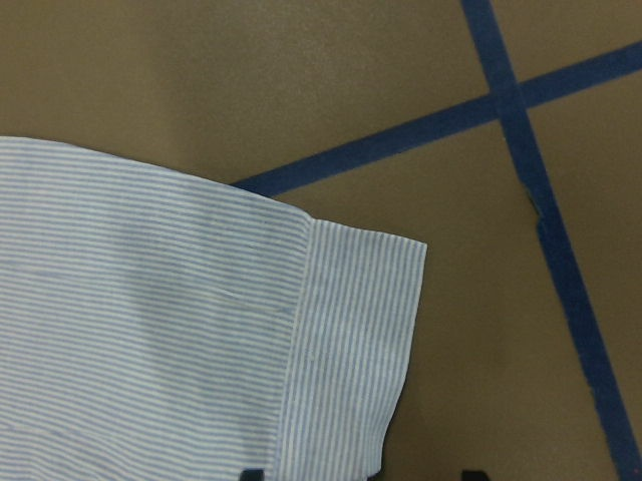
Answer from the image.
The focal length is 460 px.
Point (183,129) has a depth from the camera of 18.6 cm.
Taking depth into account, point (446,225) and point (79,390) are 15.7 cm apart.
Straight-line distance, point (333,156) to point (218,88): 5.4 cm.
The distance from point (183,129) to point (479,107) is 11.5 cm.
